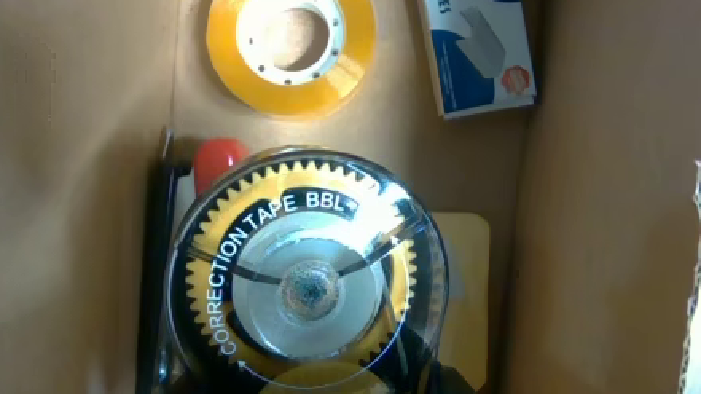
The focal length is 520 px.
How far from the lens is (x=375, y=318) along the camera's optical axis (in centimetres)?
8.3

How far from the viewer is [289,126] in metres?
0.19

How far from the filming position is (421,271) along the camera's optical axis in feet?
0.28

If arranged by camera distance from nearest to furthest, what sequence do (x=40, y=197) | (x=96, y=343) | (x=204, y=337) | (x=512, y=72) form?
(x=204, y=337) → (x=40, y=197) → (x=96, y=343) → (x=512, y=72)

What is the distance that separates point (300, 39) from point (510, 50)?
0.228ft

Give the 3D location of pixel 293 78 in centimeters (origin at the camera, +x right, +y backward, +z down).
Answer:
(-1.9, -17.5, -4.0)

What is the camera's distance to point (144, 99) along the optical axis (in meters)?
0.17

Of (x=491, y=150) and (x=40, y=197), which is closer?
(x=40, y=197)

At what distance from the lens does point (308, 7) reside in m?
0.17

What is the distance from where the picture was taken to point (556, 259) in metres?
0.15

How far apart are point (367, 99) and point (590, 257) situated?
9.2cm

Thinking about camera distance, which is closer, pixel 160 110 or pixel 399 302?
pixel 399 302

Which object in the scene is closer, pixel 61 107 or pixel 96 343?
pixel 61 107

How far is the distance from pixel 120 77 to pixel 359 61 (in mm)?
76

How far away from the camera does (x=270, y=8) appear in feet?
0.57

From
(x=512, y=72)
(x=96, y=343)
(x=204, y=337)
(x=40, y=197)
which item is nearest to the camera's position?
(x=204, y=337)

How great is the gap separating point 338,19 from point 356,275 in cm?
11.4

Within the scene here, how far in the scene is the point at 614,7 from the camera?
131mm

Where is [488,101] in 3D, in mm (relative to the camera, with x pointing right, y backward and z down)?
(44, -173, -31)

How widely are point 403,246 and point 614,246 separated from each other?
64 millimetres

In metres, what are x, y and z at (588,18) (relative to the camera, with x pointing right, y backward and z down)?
(0.064, -0.145, -0.048)

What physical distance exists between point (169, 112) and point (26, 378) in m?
0.10

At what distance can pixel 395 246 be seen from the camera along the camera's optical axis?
0.09 m
